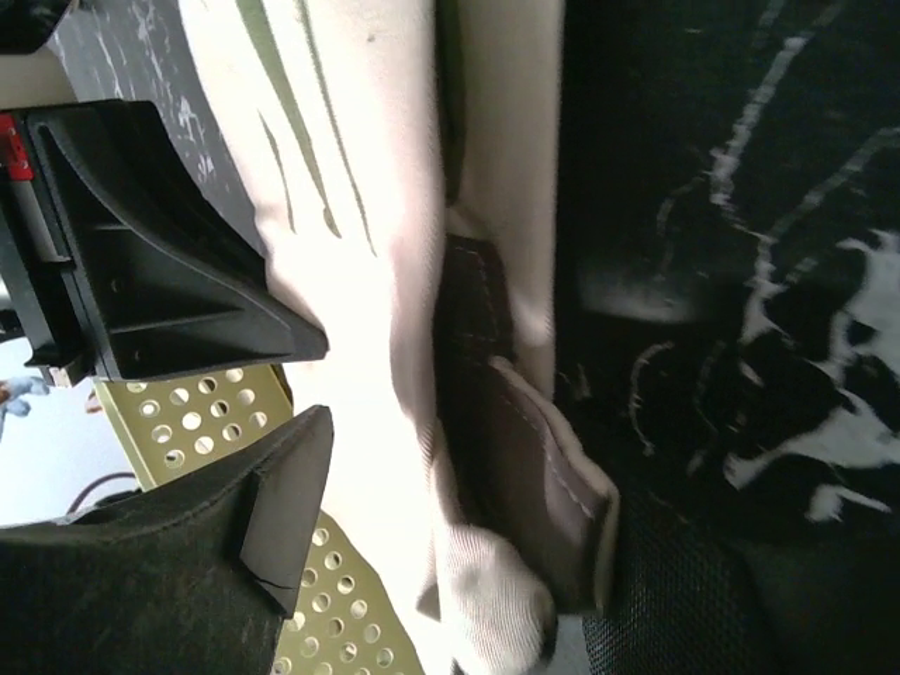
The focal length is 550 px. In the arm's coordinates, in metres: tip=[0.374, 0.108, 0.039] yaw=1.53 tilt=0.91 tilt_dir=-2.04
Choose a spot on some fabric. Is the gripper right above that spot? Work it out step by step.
Fabric: pixel (367, 162)
Spot straight below the gripper: (441, 416)
Error right in the image ≈ -0.017 m
Error up in the image ≈ 0.065 m
Image right, in the arm's axes = (cos(yaw), sin(yaw)) = (cos(1.53), sin(1.53)) = (0.041, 0.999)
Image up, in the arm's axes = (-sin(yaw), cos(yaw)) = (-0.999, 0.041)
Move = error right * image right + error up * image up = -0.017 * (0.041, 0.999) + 0.065 * (-0.999, 0.041) = (-0.066, -0.014) m
Goal = tip + move = (0.374, 0.108) + (-0.066, -0.014) = (0.308, 0.094) m
Distance to move = sqrt((-0.066)^2 + (-0.014)^2) = 0.067 m
Lined up (within 0.02 m)? 0.067 >= 0.02, so no
